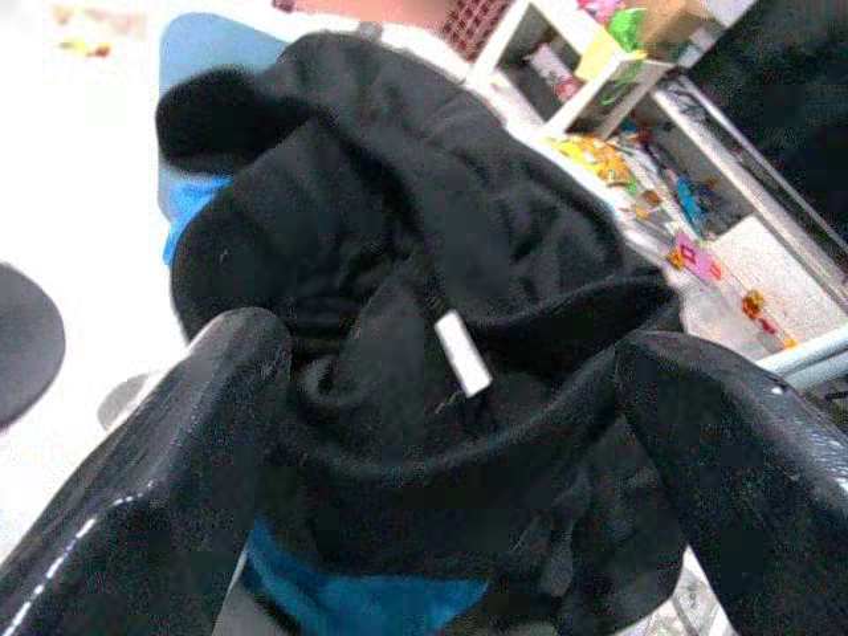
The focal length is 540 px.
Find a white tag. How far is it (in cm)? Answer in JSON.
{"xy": [461, 354], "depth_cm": 19.2}
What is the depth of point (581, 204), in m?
0.24
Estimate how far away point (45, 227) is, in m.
0.87
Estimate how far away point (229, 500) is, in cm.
7.2
